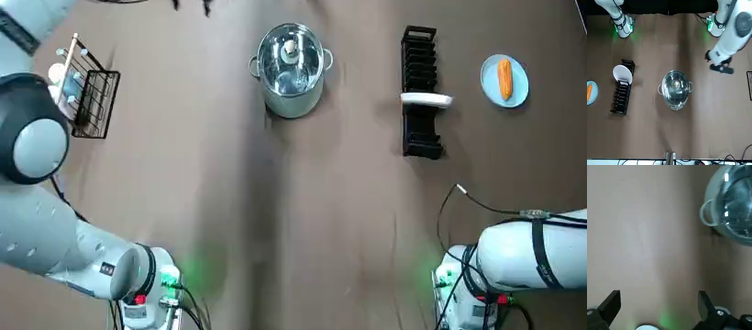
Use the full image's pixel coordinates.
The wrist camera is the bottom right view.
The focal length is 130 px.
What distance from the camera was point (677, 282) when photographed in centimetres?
57.2

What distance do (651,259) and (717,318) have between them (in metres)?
0.466

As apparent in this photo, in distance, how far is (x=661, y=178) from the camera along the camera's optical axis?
0.447m

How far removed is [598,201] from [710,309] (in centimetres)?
51.9

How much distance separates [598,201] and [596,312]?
0.483 m

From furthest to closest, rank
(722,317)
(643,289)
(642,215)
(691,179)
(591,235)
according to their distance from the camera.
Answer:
(643,289)
(591,235)
(642,215)
(691,179)
(722,317)

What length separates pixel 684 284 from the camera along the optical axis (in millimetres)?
573

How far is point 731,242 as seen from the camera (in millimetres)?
507

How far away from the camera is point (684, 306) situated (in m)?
0.611

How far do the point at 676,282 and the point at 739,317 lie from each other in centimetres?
35.2

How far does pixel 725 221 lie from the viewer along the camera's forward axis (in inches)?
14.17

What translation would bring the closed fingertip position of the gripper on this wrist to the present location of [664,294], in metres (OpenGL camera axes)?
(-0.010, -0.156, -0.439)

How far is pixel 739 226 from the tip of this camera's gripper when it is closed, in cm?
31.5

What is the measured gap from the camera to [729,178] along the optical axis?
32.7 cm

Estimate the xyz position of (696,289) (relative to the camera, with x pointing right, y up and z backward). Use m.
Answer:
(0.116, -0.182, -0.579)

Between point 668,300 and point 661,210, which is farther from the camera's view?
point 668,300

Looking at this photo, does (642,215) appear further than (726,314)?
Yes

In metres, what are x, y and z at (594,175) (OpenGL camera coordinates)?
(-0.257, 0.246, -0.451)

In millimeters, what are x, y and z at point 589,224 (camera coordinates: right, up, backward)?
(-307, 89, -505)

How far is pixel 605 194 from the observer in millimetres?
469

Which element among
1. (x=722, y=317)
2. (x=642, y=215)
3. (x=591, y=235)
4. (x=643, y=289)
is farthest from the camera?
(x=643, y=289)

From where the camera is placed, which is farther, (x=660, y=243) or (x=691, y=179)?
(x=660, y=243)

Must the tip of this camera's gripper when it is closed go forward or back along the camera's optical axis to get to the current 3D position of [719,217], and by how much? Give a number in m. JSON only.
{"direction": "forward", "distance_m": 0.203}

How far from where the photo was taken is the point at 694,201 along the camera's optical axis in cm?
46.7

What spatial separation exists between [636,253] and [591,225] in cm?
20.0

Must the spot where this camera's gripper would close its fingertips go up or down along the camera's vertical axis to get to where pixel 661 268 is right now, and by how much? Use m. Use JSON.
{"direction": "down", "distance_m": 0.035}

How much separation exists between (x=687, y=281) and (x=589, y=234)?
1.442 ft
